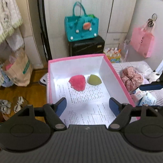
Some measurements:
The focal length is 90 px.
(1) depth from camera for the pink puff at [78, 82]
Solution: Roughly 348 millimeters from the viewpoint.
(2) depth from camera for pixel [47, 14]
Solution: Roughly 657 millimeters from the viewpoint.
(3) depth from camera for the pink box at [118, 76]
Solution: Roughly 273 millimeters from the viewpoint.
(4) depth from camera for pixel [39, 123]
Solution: Roughly 62 millimeters from the viewpoint.
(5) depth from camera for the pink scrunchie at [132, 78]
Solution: Roughly 354 millimeters from the viewpoint.
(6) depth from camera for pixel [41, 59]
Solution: Roughly 1184 millimeters from the viewpoint.
